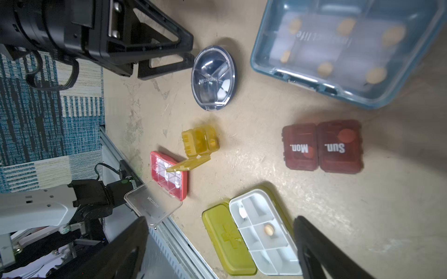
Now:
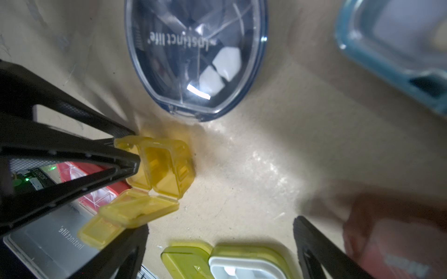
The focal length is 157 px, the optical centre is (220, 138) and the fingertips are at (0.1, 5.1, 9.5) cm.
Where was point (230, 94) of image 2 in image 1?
[227, 95]
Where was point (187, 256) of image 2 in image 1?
[217, 207]
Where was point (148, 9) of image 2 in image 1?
[198, 73]
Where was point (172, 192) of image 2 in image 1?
[207, 152]
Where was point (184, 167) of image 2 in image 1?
[212, 139]
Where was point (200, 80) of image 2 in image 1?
[217, 93]
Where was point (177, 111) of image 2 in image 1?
[209, 109]
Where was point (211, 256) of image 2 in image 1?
[229, 200]
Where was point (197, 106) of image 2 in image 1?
[216, 103]
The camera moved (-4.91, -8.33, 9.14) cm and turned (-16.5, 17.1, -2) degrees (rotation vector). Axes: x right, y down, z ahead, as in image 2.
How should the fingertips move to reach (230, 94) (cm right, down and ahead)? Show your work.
Match in image 1: (227, 95)
Lens distortion: small, but non-square pixels can throw off triangulation
Depth ≈ 7.6 cm
Right of the camera = (x - centre x) × depth / focal length = (230 - 220) × 7.6 / 157 = 0.5 cm
Down from the camera = (y - centre y) × depth / focal length = (94 - 138) × 7.6 / 157 = -2.1 cm
Offset = (right, down, depth) - fingertips = (0.5, -2.1, 7.6) - (0.1, 5.1, 9.5) = (0.4, -7.2, -1.9) cm
Between the fingers? no
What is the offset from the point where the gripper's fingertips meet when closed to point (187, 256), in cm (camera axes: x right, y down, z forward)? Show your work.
Match in image 1: (217, 207)
Lens distortion: small
Corrected for the turn = (217, 207) rotated by (16.5, -17.1, 2) degrees = (169, 159)
Disparity in y = 159 - 256 = -97 px
Pixels from centre = 159 - 138 = 21 px
Depth = (focal length × move down - pixels from centre × move ahead) / disparity = (157 × (-8.33) - 21 × 9.14) / (-97) = (-1307.81 - 191.94) / (-97) = -1499.75 / (-97) = 15.5 cm
Right of the camera ≈ -3.3 cm
Down from the camera ≈ 10.9 cm
Offset = (right, down, depth) - fingertips = (-3.3, 10.9, 15.5) - (0.1, 5.1, 9.5) = (-3.4, 5.8, 6.0) cm
Between the fingers? no
